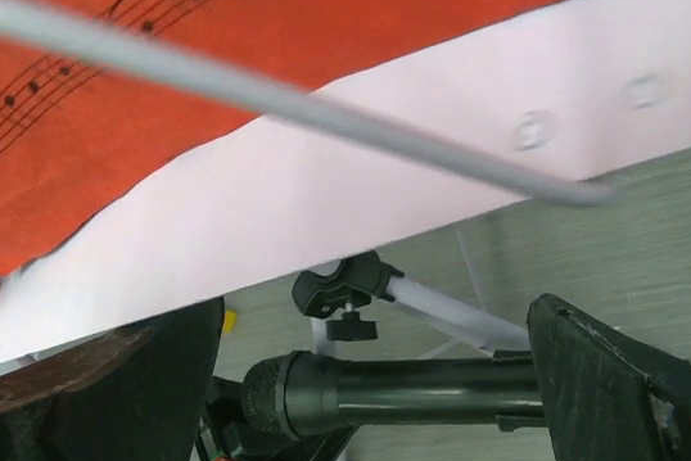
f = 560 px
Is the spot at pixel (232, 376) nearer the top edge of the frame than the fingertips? No.
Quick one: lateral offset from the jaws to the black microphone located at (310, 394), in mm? It's 37 millimeters to the left.
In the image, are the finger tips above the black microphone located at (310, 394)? Yes.
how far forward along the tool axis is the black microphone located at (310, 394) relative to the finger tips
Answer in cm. The black microphone located at (310, 394): 4.2 centimeters.
